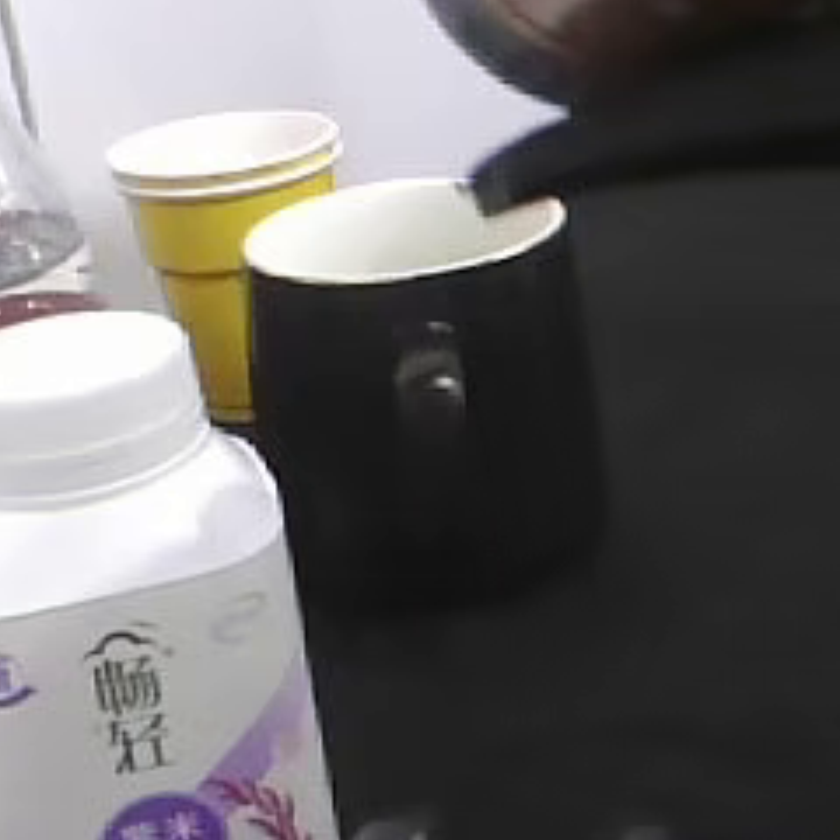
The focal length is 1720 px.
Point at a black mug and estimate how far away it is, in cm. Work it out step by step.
Pixel: (418, 320)
Endpoints: (258, 411), (588, 369)
Span in pixels = √((588 - 258)² + (411 - 369)²) = 333 px
True span ≈ 8.0 cm
Depth = focal length · true span / span in pixels = 1720 · 8.0 / 333 = 41.3 cm
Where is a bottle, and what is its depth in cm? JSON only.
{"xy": [99, 561], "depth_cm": 24.8}
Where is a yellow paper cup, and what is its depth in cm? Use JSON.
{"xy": [201, 180], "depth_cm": 49.7}
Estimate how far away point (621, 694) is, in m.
0.365
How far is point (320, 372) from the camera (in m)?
0.392
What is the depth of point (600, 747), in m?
0.348
